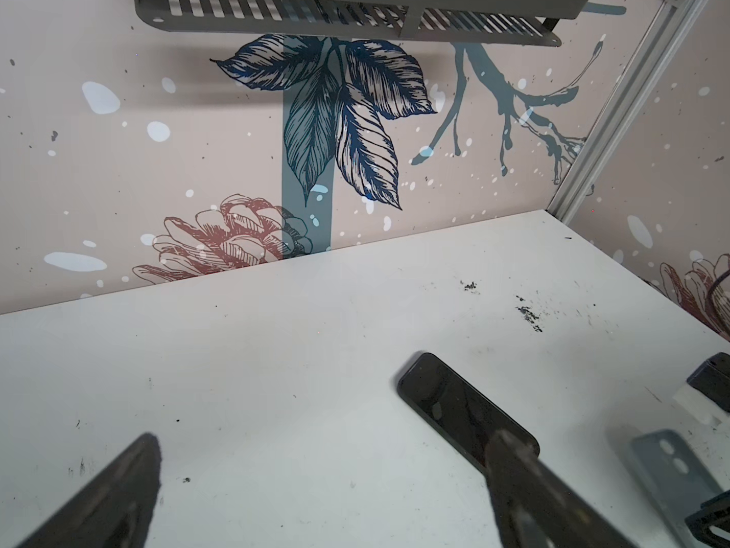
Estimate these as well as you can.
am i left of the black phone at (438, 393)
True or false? true
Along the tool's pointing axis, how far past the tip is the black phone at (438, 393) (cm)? 22.7 cm
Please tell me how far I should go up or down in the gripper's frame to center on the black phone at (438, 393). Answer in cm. 23.3 cm down
